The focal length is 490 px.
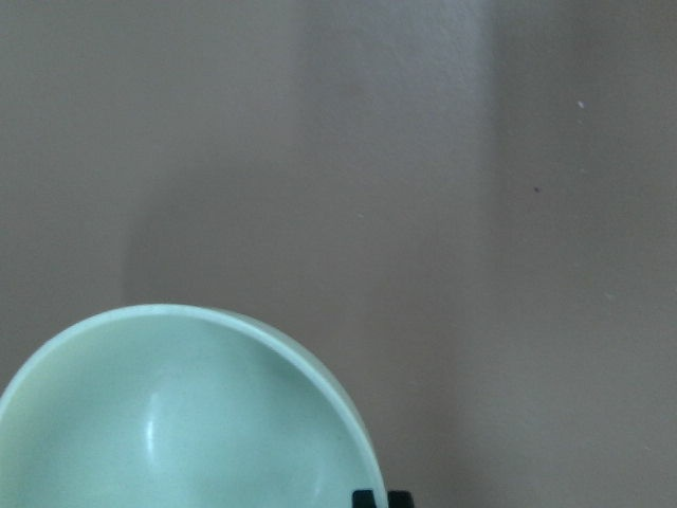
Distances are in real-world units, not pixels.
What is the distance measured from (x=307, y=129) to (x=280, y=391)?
13.2 centimetres

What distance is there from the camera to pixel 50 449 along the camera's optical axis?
0.199 meters

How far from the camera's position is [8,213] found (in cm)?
28.5

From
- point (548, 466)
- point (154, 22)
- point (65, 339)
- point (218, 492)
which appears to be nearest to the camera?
point (65, 339)

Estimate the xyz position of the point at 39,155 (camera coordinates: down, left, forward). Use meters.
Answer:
(-0.056, 0.172, 0.280)

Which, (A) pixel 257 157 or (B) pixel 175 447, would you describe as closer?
(B) pixel 175 447

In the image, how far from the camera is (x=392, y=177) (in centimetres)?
25.0

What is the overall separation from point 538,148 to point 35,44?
282 millimetres

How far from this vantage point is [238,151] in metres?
0.262

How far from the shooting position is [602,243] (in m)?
0.236

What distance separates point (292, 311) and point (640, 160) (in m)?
0.186

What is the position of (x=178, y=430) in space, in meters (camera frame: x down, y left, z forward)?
(0.079, 0.072, 0.217)

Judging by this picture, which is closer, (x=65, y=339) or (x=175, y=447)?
(x=65, y=339)

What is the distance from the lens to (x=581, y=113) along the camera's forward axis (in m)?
0.235

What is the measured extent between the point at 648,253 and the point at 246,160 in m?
0.205

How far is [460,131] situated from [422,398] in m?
0.137

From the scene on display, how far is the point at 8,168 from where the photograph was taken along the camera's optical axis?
284 millimetres

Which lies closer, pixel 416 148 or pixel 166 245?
pixel 416 148

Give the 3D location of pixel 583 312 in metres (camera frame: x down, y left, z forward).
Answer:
(0.029, -0.119, 0.238)

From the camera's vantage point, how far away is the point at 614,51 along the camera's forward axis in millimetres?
231

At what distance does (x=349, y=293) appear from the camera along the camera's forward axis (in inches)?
10.08

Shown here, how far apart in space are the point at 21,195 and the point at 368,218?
20.2 cm

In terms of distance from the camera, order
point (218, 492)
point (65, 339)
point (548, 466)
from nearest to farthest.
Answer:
point (65, 339)
point (218, 492)
point (548, 466)
